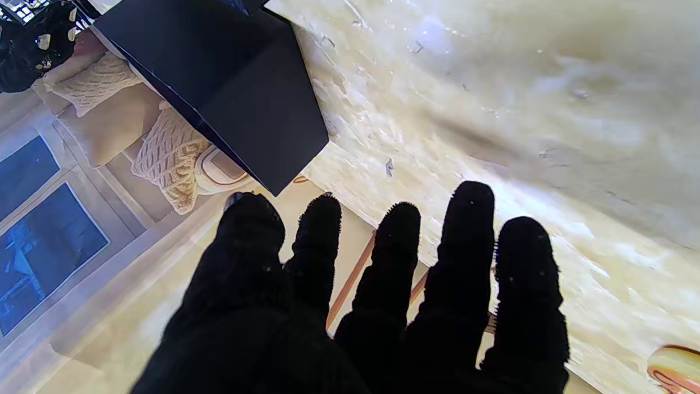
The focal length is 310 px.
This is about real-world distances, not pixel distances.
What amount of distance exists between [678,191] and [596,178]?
0.02m

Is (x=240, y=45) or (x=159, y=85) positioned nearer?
(x=240, y=45)

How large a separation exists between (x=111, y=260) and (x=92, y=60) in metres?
0.74

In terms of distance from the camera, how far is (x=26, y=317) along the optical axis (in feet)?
1.69

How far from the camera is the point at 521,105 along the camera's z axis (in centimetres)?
12.2

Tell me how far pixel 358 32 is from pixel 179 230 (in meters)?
0.53

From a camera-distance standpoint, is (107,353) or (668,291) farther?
(107,353)

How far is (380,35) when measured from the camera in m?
0.14

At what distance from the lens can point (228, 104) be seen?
0.601ft

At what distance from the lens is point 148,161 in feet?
2.10

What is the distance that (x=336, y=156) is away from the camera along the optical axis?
0.33 m

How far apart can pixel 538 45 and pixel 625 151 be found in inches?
1.85

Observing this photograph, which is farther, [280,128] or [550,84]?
[280,128]

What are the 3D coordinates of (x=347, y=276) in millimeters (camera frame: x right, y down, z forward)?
(-4, 125, 492)

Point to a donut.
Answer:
(680,373)

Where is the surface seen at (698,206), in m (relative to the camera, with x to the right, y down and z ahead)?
(0.114, 0.003, 0.104)

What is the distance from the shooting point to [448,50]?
12.6cm

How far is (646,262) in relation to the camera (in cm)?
14.1
